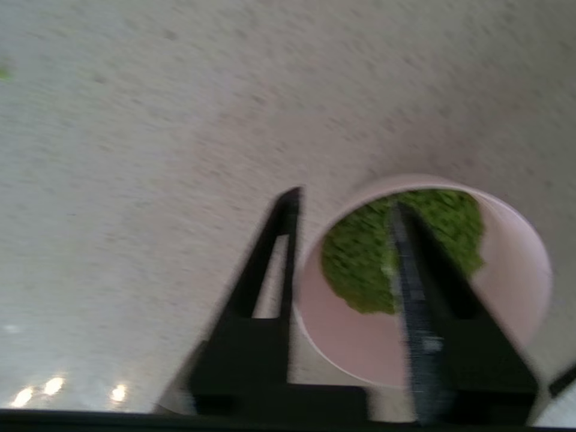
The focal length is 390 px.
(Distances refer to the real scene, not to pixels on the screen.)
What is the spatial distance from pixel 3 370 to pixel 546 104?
403 mm

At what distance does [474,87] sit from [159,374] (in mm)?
283

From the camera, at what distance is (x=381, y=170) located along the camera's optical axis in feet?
0.680

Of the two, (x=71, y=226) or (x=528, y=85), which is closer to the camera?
(x=528, y=85)

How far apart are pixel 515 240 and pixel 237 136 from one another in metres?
0.151

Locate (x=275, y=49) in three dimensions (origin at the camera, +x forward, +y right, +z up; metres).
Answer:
(0.188, -0.006, 0.079)

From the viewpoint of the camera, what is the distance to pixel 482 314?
8.3cm

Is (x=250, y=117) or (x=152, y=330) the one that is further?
(x=152, y=330)

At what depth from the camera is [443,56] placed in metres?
0.180

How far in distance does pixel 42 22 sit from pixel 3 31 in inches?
0.88

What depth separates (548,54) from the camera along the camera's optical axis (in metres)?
0.174

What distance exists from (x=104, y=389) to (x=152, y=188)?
0.602ft

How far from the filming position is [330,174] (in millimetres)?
212

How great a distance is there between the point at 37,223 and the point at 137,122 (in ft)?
0.327

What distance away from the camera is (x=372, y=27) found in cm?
17.8

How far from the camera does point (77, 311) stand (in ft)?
0.913

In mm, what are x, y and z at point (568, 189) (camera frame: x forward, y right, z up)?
(200, 149, 14)

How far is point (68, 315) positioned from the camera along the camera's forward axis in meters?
0.280

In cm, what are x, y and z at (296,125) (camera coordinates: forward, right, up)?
(20.3, 0.5, 4.6)

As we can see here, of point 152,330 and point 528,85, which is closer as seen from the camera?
point 528,85

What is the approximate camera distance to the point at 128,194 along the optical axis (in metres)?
0.233
